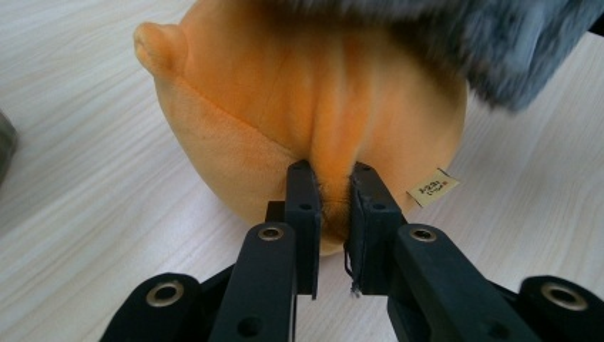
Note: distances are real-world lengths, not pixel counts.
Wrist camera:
Question: The spot at (516, 44) from the spot at (141, 120), distance? No need to be exact.
Answer: 8 inches.

Question: Find the distance between the spot at (57, 188) and the camera. No need to be exact.
Answer: 7 inches.

Question: Given the round orange plush toy located at (314, 107) and the spot at (248, 299), return the one farther from the camera.
Answer: The round orange plush toy located at (314, 107).

